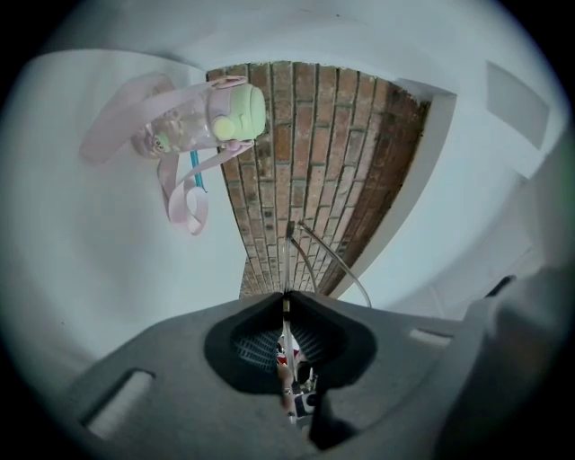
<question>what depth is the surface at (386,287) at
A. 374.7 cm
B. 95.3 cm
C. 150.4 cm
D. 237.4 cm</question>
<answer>B</answer>
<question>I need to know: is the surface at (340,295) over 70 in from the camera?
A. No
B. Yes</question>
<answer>A</answer>
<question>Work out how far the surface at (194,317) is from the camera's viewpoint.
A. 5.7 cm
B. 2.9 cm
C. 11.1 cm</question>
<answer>A</answer>
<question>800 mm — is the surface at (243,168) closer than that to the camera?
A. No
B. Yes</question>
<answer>B</answer>
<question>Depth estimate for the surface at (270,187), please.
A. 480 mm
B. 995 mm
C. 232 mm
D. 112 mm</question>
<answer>A</answer>
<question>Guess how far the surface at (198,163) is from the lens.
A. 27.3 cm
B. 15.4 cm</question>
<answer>A</answer>
